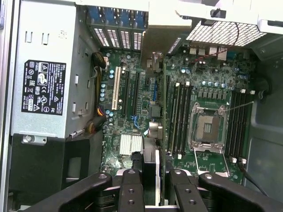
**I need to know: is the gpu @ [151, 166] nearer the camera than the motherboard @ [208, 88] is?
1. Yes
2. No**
1

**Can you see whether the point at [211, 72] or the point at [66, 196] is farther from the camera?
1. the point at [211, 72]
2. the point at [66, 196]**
1

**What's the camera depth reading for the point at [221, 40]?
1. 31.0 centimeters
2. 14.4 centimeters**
1

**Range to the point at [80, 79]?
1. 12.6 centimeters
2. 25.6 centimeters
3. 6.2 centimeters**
2

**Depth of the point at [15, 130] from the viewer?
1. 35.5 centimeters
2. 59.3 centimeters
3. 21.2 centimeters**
3

